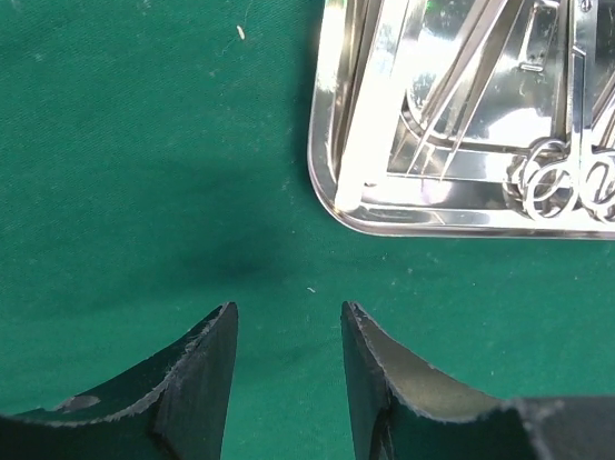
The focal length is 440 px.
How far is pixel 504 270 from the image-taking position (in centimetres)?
20.8

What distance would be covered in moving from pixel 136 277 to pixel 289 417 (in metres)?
0.101

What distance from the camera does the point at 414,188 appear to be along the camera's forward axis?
178 mm

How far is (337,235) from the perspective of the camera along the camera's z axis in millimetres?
180

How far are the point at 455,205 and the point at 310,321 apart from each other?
8.1 cm

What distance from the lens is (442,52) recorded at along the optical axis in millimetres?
162

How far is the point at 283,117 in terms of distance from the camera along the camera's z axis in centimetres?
15.8

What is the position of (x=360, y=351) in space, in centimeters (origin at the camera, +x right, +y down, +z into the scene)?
(1.2, 2.8, 9.8)

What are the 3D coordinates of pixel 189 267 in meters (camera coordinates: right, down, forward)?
(-0.046, 0.015, 0.169)

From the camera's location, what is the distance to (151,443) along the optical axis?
0.206ft

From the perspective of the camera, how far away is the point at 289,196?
6.65 inches

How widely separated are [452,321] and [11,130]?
19.6 centimetres

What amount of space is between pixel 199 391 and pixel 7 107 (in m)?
0.112

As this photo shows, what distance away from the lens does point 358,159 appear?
168mm

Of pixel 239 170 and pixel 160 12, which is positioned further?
pixel 239 170

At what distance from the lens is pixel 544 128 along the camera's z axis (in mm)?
184

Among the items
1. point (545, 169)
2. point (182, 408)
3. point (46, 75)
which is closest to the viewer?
point (182, 408)

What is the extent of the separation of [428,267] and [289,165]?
0.081 meters

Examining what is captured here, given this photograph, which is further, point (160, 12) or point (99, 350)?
point (99, 350)

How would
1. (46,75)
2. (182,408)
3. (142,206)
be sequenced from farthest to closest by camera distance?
1. (142,206)
2. (46,75)
3. (182,408)

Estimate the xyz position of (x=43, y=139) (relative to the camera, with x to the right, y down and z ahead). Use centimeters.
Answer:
(-8.6, -3.0, 14.2)

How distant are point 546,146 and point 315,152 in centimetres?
10.5

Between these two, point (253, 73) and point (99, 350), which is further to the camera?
point (99, 350)
